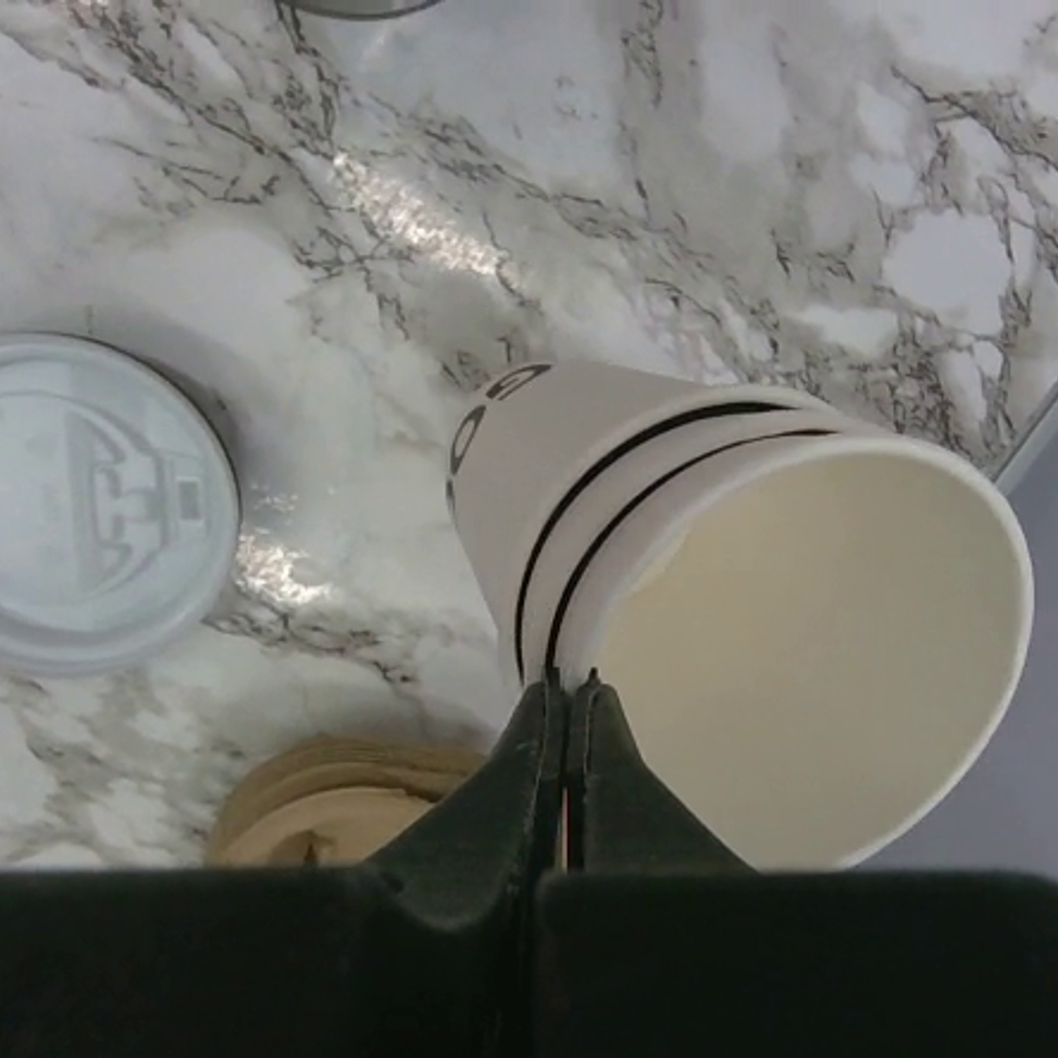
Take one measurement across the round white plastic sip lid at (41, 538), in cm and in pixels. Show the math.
Physical size ~ 9.2 cm
Edge pixels: (41, 337), (41, 673)
Size in pixels = 673 - 337 = 336 px
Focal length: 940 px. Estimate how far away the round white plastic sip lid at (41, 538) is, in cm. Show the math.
Depth = focal length * physical size / size in pixels = 940 * 9.2 / 336 = 25.7 cm
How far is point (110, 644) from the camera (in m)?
0.26
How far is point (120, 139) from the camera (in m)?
0.24
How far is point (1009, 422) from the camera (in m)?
0.37
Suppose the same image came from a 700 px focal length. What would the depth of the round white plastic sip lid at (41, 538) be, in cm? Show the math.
Depth = focal length * physical size / size in pixels = 700 * 9.2 / 336 = 19.2 cm
